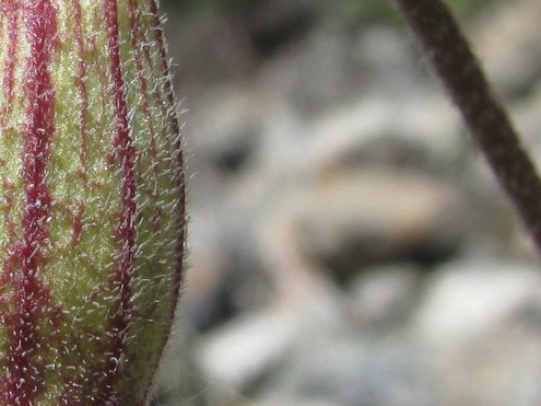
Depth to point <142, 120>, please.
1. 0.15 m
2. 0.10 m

2

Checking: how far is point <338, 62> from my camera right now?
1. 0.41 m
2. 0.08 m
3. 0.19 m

1

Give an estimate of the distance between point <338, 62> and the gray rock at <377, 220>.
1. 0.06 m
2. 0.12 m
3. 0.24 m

2

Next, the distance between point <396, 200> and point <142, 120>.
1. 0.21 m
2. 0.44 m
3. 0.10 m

1

